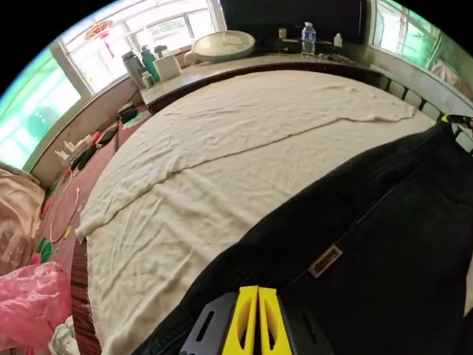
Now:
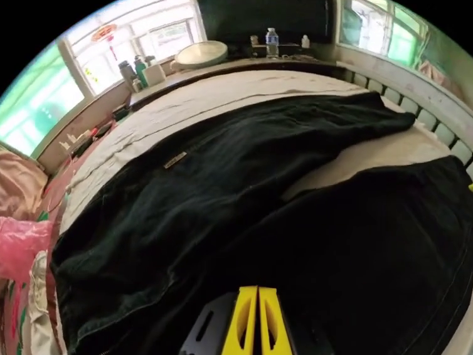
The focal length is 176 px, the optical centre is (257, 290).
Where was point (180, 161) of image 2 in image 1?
[336, 268]
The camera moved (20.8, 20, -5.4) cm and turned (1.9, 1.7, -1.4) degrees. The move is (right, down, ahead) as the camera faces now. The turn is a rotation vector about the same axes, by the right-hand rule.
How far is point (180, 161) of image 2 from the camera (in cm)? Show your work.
Same point in image 1: (336, 268)
Lens distortion: too large to triangulate
Depth ≈ 23.3 cm
